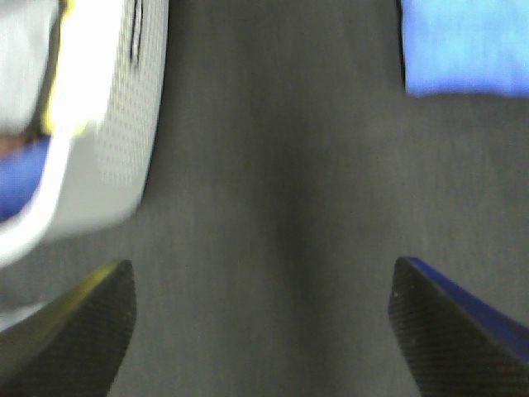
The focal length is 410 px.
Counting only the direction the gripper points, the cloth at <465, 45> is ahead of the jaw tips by 28.7cm.
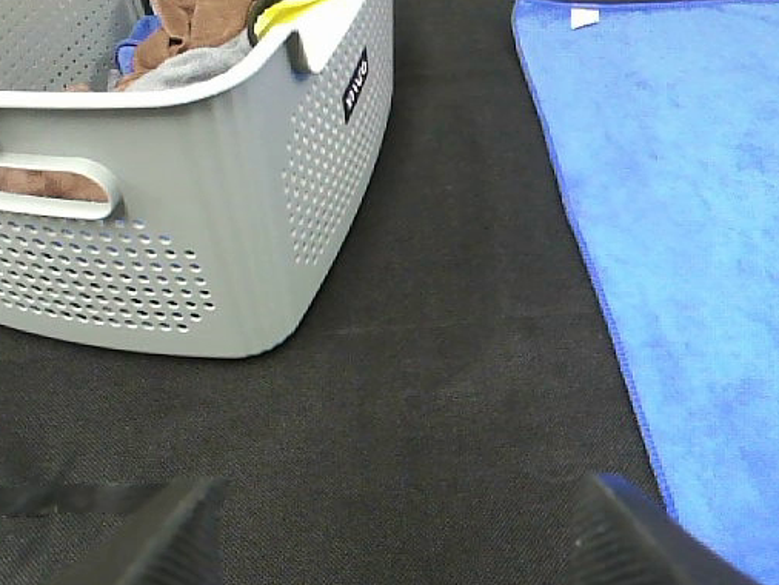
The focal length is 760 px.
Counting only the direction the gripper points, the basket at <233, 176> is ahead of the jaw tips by 26.1cm.
